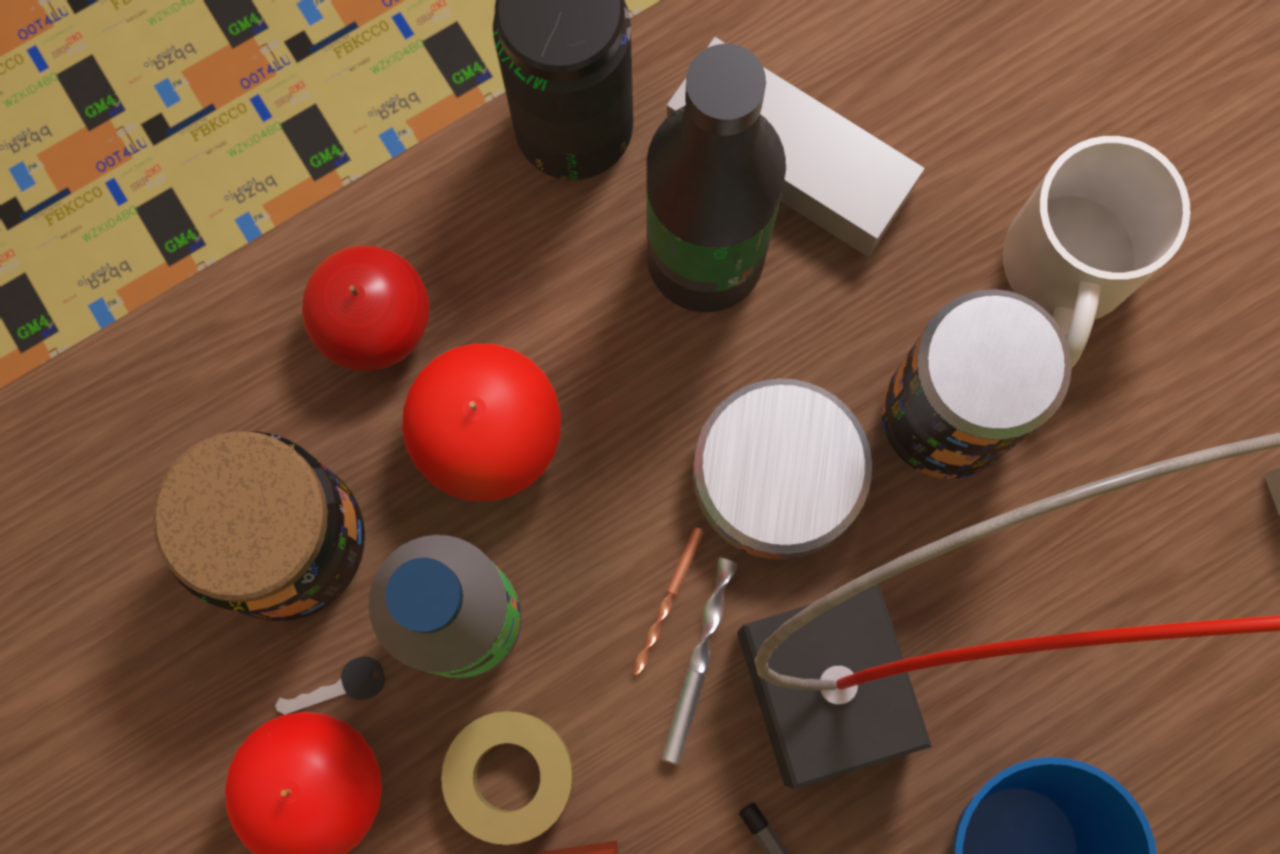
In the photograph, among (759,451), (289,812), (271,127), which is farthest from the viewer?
(271,127)

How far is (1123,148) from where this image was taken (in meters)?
0.776

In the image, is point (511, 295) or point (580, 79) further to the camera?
point (511, 295)

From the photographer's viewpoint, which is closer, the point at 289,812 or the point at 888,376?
the point at 289,812

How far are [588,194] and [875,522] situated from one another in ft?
0.727

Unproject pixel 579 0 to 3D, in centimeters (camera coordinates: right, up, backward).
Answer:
(-2.6, 18.4, -71.9)

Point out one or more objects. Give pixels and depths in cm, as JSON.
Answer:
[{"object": "mug", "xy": [1099, 225], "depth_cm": 84.5}]

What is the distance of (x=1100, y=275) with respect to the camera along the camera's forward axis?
759mm

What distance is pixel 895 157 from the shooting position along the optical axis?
2.696 ft

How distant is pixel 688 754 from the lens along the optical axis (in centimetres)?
80.3

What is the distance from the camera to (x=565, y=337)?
840 millimetres

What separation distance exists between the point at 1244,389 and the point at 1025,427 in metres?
0.188

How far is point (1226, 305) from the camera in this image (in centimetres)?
84.1

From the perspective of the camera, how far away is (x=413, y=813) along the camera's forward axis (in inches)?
31.45

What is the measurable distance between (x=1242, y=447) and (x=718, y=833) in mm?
343

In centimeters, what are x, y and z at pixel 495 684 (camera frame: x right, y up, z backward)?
(-7.0, -12.5, -81.0)

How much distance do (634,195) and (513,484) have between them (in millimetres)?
173

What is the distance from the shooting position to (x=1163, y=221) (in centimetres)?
79.4
